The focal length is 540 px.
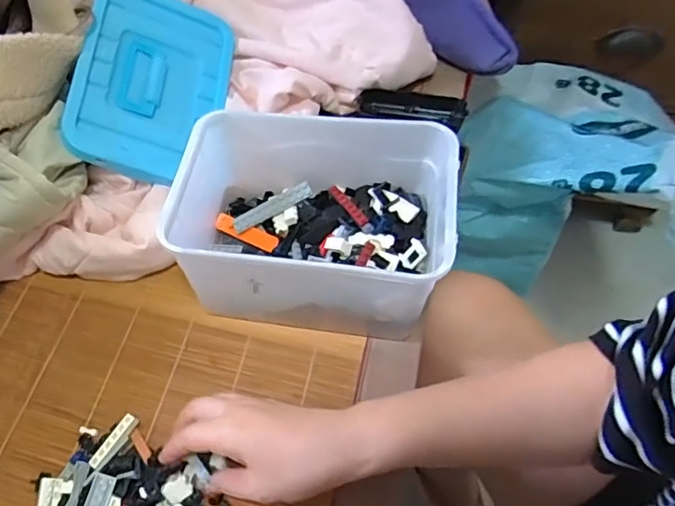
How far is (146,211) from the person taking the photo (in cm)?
47.8

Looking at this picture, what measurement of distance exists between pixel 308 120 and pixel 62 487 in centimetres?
35.1

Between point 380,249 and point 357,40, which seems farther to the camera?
point 357,40

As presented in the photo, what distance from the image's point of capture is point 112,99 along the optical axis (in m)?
0.498

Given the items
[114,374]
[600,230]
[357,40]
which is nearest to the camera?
[114,374]

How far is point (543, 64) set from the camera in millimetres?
781

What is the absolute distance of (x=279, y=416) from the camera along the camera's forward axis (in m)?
0.356

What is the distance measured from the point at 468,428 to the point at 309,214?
8.91 inches

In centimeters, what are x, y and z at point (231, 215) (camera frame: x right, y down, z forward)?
(-10.4, -3.6, 51.8)

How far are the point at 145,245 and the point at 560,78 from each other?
590 millimetres

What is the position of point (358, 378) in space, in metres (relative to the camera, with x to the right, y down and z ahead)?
(0.016, 0.104, 0.448)

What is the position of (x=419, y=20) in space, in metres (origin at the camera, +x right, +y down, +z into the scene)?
(0.084, -0.251, 0.619)

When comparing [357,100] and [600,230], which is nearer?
[357,100]

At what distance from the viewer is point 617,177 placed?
0.561 meters

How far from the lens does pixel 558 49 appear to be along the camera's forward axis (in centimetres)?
79.3

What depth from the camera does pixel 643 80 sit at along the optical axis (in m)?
0.814

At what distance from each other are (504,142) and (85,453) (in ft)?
1.796

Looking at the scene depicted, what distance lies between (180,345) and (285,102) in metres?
0.273

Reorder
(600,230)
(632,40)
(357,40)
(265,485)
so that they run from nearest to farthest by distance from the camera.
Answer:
1. (265,485)
2. (357,40)
3. (632,40)
4. (600,230)

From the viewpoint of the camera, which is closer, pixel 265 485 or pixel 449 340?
pixel 265 485

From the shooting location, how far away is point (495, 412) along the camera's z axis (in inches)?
14.23

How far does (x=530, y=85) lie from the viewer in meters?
0.753

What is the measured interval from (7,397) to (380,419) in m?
0.322
